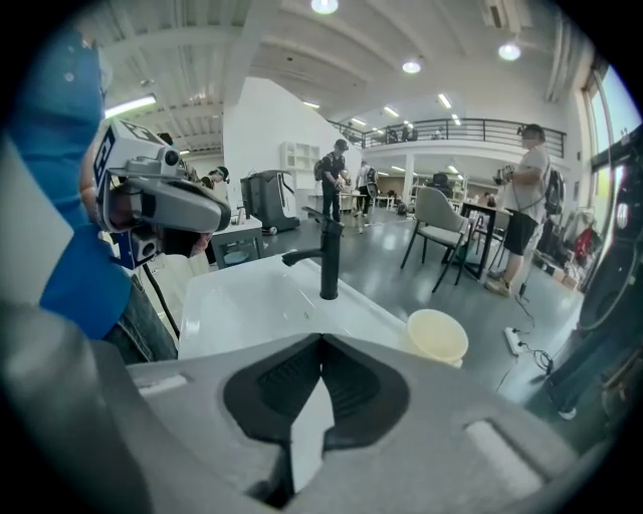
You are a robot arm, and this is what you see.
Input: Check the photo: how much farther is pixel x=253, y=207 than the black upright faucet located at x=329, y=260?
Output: 7.2ft.
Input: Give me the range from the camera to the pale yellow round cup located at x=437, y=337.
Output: 0.5ft.
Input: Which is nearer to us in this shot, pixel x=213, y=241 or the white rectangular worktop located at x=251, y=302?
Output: The white rectangular worktop located at x=251, y=302.
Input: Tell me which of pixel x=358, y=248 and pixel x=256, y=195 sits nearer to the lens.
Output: Pixel x=358, y=248.
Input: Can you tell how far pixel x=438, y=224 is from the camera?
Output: 3.1ft.
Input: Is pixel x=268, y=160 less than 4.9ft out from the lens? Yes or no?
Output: No.
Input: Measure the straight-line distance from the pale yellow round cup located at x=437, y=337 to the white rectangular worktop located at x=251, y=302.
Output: 1.2ft.
